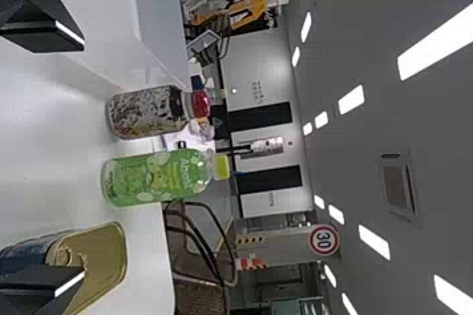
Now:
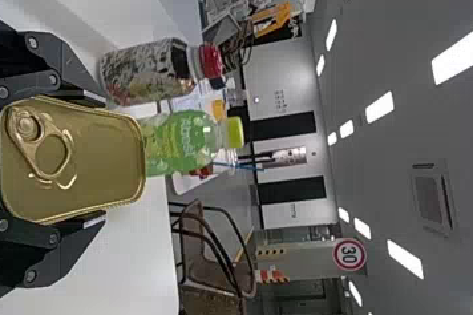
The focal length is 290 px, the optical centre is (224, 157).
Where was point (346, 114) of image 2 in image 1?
[320, 105]
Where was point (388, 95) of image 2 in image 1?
[359, 88]
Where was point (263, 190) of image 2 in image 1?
[242, 180]
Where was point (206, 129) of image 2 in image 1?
[200, 164]
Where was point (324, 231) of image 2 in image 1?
[301, 218]
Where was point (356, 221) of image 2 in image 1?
[331, 208]
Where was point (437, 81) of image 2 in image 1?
[402, 77]
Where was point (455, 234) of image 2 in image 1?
[417, 218]
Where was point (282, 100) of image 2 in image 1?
[259, 91]
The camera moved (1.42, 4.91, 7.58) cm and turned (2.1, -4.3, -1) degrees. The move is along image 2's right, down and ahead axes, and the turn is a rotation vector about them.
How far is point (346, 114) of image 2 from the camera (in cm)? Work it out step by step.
In image 1: (320, 105)
Lens distortion: small
Corrected for the turn = (320, 105) rotated by (-2.1, 4.3, 1) degrees = (345, 117)
Parallax in y = 117 - 114 = 3 px, too small to triangulate
Estimated depth ≈ 616.1 cm
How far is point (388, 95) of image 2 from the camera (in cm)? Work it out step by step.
In image 1: (359, 88)
Lens distortion: small
Corrected for the turn = (359, 88) rotated by (-2.1, 4.3, 1) degrees = (386, 99)
Parallax in y = 99 - 95 = 4 px, too small to triangulate
Estimated depth ≈ 403.4 cm
